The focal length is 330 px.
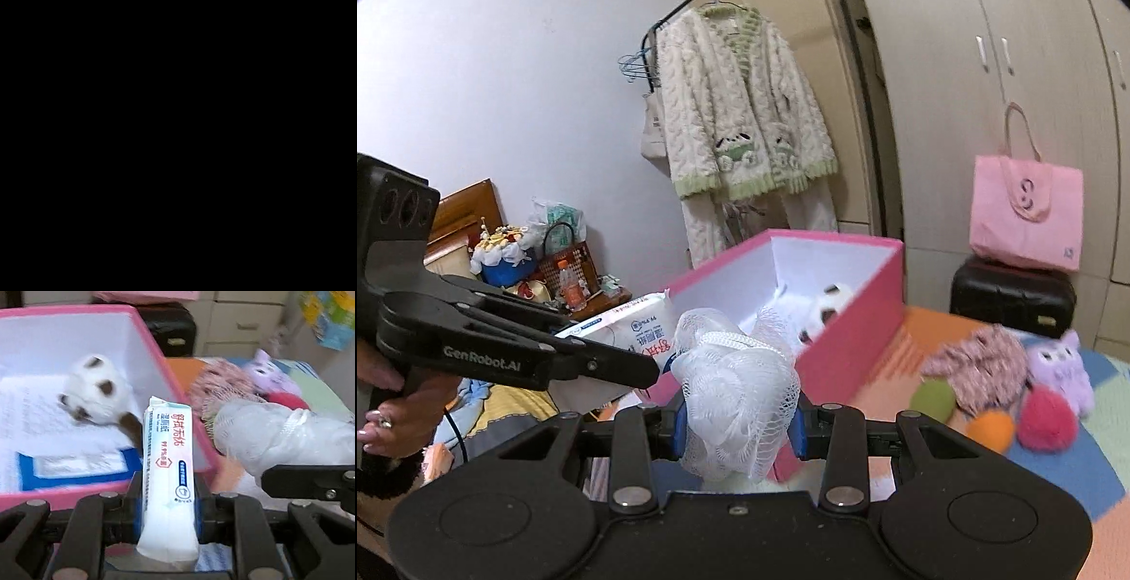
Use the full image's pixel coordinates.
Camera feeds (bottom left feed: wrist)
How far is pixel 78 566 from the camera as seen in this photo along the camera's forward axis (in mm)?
65

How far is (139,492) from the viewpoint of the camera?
124mm

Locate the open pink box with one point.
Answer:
(70, 501)

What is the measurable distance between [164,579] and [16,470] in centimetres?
31.5

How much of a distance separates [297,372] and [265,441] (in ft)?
1.583

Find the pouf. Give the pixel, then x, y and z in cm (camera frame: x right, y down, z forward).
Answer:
(287, 439), at (5.7, 0.3, 16.6)

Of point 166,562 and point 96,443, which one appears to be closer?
point 166,562

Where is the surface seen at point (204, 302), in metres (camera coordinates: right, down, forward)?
(0.106, -0.503, 1.199)

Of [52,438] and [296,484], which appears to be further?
[52,438]

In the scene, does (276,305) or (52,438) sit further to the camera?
(276,305)

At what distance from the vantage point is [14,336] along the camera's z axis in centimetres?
39.1

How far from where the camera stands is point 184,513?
0.117 meters

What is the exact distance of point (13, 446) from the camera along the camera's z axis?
0.349 meters

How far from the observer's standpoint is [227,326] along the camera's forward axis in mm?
1311

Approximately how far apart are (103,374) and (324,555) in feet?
1.106

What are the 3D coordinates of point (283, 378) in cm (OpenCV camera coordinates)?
(16.4, -8.5, 49.4)

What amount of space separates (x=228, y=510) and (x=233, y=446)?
6.9 cm

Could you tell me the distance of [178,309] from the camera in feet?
3.377

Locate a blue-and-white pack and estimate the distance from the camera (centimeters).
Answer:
(77,466), 32.5 centimeters

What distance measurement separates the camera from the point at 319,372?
46.71 inches
